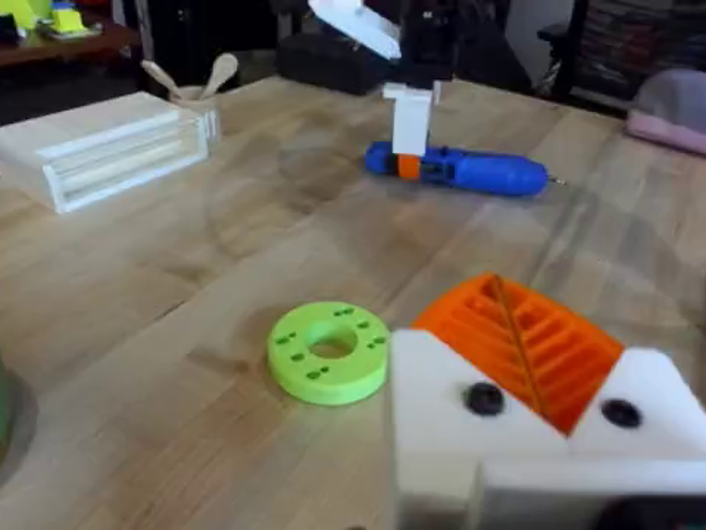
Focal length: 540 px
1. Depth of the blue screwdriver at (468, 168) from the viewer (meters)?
Around 0.606 m
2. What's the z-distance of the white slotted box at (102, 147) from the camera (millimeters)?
Around 570 mm
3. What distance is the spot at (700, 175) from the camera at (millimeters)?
Around 713 mm
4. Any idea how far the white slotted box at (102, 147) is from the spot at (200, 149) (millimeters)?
Around 115 mm
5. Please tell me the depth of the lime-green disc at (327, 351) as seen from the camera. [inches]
Around 15.7 in
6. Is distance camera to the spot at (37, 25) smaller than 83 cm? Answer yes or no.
No
